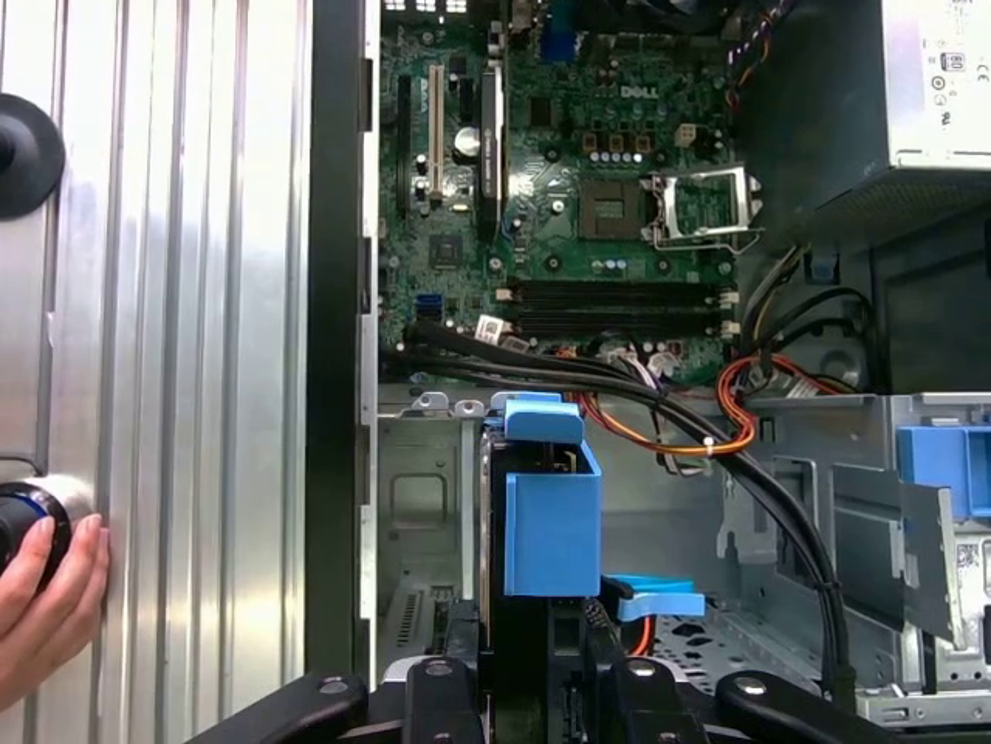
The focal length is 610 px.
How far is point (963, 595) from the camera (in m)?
0.268
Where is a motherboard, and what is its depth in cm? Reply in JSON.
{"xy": [534, 143], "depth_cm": 41.4}
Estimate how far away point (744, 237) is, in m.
0.403
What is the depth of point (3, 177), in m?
0.393
